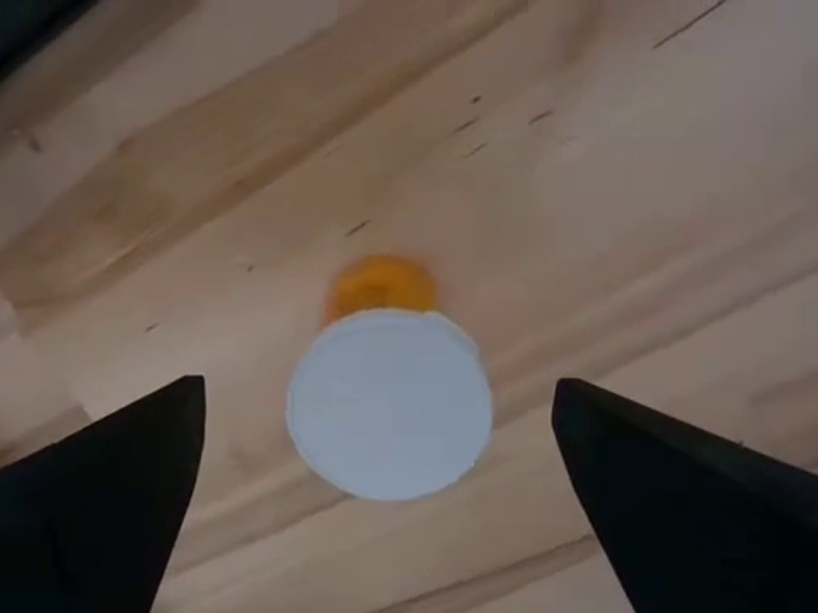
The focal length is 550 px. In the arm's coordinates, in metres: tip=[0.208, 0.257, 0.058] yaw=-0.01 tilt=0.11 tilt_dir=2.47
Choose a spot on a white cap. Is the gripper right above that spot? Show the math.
White cap: pixel (389, 392)
Spot straight below the gripper: (392, 399)
Error right in the picture ≈ 0.000 m
Error up in the picture ≈ 0.001 m
Picture right, in the arm's axes = (cos(yaw), sin(yaw)) = (cos(-0.01), sin(-0.01)) = (1.000, -0.010)
Picture up, in the arm's axes = (-sin(yaw), cos(yaw)) = (0.010, 1.000)
Move = error right · picture right + error up · picture up = 0.000 · (1.000, -0.010) + 0.001 · (0.010, 1.000) = (0.000, 0.001) m
Target = tip + move = (0.208, 0.257) + (0.000, 0.001) = (0.208, 0.258) m
Distance to move = √(0.000² + 0.001²) = 0.001 m
Lined up (within 0.02 m)? 0.001 < 0.02, so yes
